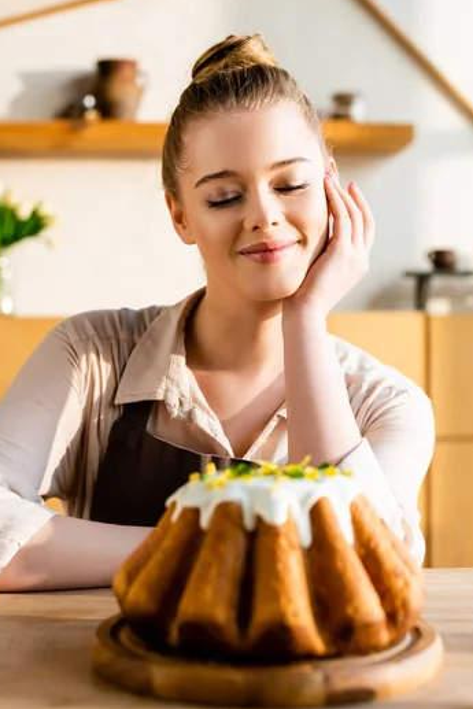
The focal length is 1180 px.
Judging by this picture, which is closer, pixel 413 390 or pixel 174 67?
pixel 413 390

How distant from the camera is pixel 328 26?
3787mm

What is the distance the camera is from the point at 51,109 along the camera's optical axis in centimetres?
374

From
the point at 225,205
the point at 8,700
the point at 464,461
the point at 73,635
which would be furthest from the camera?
the point at 464,461

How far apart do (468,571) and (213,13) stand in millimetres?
2817

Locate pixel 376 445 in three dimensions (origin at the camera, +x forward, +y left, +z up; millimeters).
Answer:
(1543, -182, -118)

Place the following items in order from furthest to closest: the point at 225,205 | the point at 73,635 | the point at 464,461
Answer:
the point at 464,461, the point at 225,205, the point at 73,635

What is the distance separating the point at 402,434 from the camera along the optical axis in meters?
1.57

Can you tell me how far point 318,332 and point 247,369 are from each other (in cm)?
22

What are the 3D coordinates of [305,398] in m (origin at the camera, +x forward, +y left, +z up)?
(1.46, -0.08, -0.05)

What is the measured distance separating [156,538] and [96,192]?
298 centimetres

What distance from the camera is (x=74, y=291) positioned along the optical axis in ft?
12.4

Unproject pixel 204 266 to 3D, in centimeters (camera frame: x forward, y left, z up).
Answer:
(171, 5, 13)

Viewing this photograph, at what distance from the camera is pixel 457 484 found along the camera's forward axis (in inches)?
134

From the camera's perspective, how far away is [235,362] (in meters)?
1.72

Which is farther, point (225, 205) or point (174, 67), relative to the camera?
point (174, 67)

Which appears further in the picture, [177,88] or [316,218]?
[177,88]

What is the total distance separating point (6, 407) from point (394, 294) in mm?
2425

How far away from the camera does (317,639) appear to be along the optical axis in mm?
795

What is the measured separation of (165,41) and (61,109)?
15.6 inches

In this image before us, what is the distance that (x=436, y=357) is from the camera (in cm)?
342

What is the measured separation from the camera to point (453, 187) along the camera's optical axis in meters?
3.84

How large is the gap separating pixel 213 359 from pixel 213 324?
5cm
